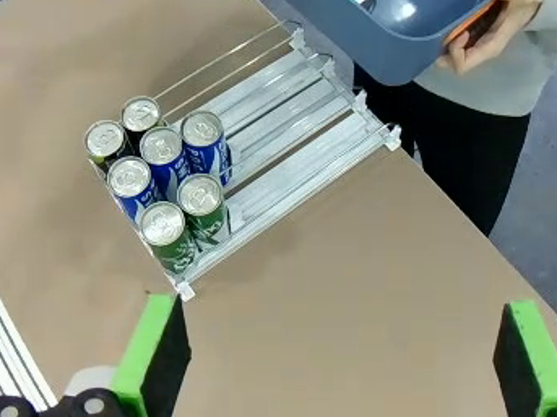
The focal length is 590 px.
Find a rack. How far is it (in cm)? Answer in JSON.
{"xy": [297, 127], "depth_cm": 85.2}
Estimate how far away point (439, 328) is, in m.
0.730
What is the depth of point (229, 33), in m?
0.932
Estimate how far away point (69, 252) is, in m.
0.744
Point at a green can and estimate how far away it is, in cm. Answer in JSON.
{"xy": [164, 232], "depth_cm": 62.1}
